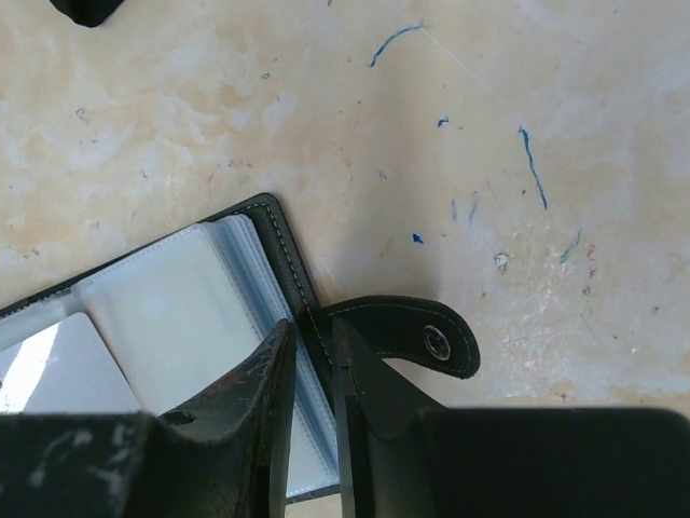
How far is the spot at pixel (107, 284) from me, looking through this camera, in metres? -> ~0.156 m.
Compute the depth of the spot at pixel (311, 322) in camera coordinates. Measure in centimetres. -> ~15.2 cm.
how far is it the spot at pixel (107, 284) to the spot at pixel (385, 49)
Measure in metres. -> ~0.119 m.
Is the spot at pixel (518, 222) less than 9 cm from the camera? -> Nope.
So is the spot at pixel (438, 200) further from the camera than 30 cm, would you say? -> Nope.
